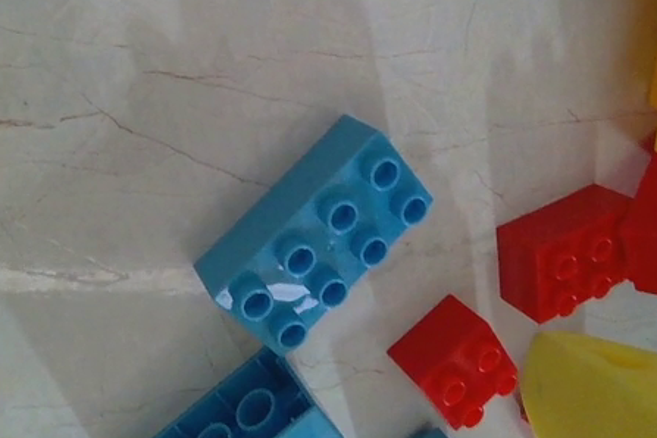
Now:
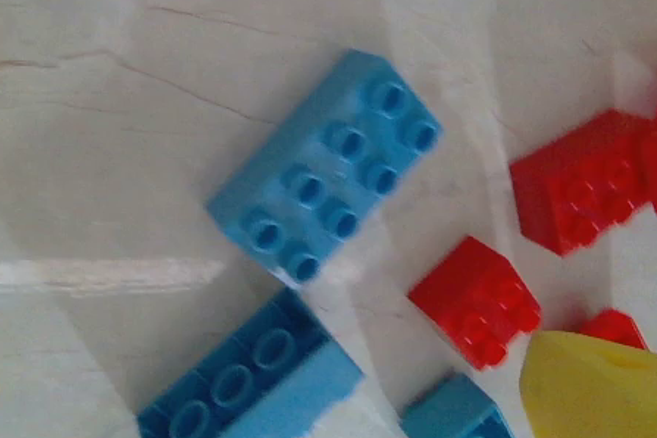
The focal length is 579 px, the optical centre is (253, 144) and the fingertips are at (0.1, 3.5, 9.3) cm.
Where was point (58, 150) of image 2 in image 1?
[50, 209]
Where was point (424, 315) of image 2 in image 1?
[403, 372]
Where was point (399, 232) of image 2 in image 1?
[382, 292]
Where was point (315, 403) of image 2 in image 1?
out of view
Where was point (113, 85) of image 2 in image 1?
[109, 146]
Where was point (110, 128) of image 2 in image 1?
[104, 188]
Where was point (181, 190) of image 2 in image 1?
[171, 249]
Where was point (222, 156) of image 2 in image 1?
[213, 217]
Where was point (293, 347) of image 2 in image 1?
[275, 408]
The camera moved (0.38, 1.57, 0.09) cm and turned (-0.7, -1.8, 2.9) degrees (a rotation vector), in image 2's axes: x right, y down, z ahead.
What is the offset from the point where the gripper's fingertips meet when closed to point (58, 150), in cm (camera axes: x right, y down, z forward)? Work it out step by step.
Match in image 1: (50, 209)
Lens distortion: small
With the camera's turn undone = (50, 209) rotated by (0.7, 1.8, -2.9) degrees = (74, 211)
Disparity in y = 211 − 150 = 61 px
Pixels from centre = 211 − 144 = 67 px
Depth = (focal length × move down − pixels from centre × move ahead) / disparity = (579 × 1.57 − 67 × 0.09) / 61 = (909.03 − 6.03) / 61 = 903 / 61 = 14.8 cm
Right of the camera = (x − centre x) × depth / focal length = (58 − 253) × 14.8 / 579 = -5.0 cm
Down from the camera = (y − centre y) × depth / focal length = (150 − 144) × 14.8 / 579 = 0.2 cm
From the fingertips = (right, down, depth) − fingertips = (-5.0, 0.2, 14.8) − (0.1, 3.5, 9.3) = (-5.1, -3.3, 5.5) cm
Would closing now pinch that exact spot? no
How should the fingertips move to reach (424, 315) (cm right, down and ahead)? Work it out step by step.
Match in image 1: (403, 372)
Lens distortion: small
With the camera's turn undone = (403, 372) rotated by (0.7, 1.8, -2.9) degrees = (433, 358)
Disparity in y = 358 − 315 = 43 px
Pixels from centre = 358 − 144 = 214 px
Depth = (focal length × move down − pixels from centre × move ahead) / disparity = (579 × 1.57 − 214 × 0.09) / 43 = (909.03 − 19.26) / 43 = 889.77 / 43 = 20.7 cm
Right of the camera = (x − centre x) × depth / focal length = (424 − 253) × 20.7 / 579 = 6.1 cm
Down from the camera = (y − centre y) × depth / focal length = (315 − 144) × 20.7 / 579 = 6.1 cm
From the fingertips = (right, down, depth) − fingertips = (6.1, 6.1, 20.7) − (0.1, 3.5, 9.3) = (6.0, 2.6, 11.4) cm
Would closing now pinch that exact spot? no
